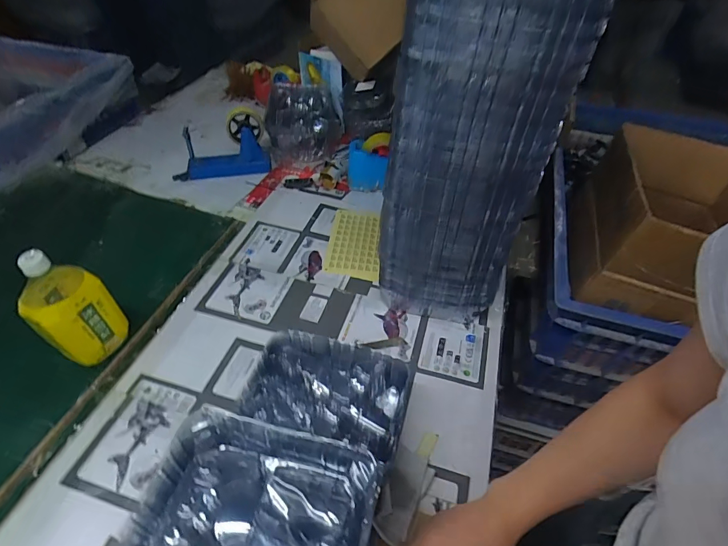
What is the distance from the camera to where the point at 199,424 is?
41.5 centimetres

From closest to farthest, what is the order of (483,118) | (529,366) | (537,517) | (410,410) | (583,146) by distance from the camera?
(537,517), (483,118), (410,410), (529,366), (583,146)

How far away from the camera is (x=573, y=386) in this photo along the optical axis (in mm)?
798

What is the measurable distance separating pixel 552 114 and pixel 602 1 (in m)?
0.108

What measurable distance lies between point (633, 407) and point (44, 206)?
1109 millimetres

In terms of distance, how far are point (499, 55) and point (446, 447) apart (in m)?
0.505

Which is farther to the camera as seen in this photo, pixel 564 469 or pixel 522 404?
pixel 522 404

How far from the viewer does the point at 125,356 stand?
0.663 m

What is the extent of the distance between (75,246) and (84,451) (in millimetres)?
450

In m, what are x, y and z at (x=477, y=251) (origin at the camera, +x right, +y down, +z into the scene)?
(0.169, -0.031, 0.602)

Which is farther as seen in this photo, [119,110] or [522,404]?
[119,110]

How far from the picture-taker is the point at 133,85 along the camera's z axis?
3.879 feet

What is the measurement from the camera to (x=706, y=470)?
0.213 meters

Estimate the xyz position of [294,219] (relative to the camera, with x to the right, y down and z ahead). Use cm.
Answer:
(-15.7, -12.0, 91.2)

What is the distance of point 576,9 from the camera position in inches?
15.52

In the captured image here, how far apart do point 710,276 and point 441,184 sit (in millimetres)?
322

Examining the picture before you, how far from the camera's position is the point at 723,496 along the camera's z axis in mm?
200

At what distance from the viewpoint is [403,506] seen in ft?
1.687

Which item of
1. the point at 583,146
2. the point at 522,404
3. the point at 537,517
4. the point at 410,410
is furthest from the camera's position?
the point at 583,146

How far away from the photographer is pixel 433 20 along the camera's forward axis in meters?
0.432

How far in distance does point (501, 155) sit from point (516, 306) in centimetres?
53.9

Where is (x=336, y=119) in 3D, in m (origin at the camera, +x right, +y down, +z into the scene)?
(-0.076, -0.424, 1.123)
